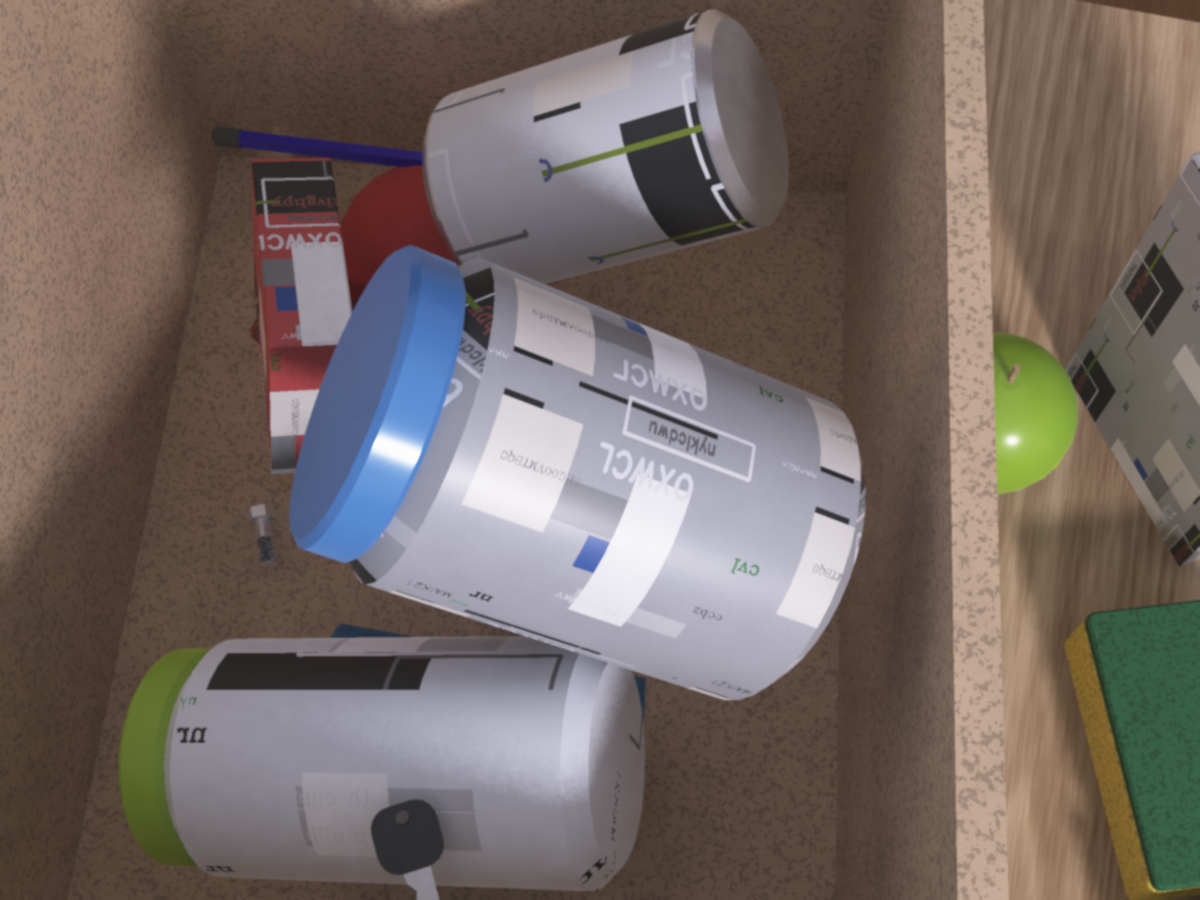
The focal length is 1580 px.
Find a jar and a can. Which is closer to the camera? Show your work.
Jar: pixel (578, 478), depth ≈ 38.1 cm
Can: pixel (610, 153), depth ≈ 51.2 cm
Compare the depths: 38.1 < 51.2
Answer: jar
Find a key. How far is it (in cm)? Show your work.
Position in the image: (409, 844)
Opposite edges: (379, 861), (443, 845)
Size in pixels = √((443 − 379)² + (861 − 845)²) = 66 px
Real size ≈ 1.8 cm
Distance from the camera = focal length × real size / size in pixels = 1580 × 1.8 / 66 = 43.1 cm
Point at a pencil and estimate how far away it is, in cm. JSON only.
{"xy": [315, 147], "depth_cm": 62.3}
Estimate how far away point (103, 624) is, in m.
0.591
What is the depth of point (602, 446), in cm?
38.3
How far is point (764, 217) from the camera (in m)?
0.526
